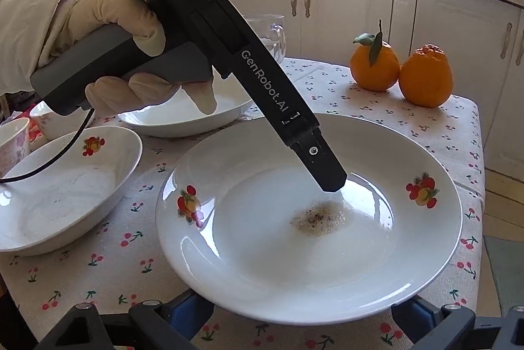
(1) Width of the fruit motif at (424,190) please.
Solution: 16 mm.
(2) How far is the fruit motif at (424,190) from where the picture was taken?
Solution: 179 mm.
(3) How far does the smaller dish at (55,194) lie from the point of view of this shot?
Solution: 230 mm.
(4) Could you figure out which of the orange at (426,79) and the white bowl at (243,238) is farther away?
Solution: The orange.
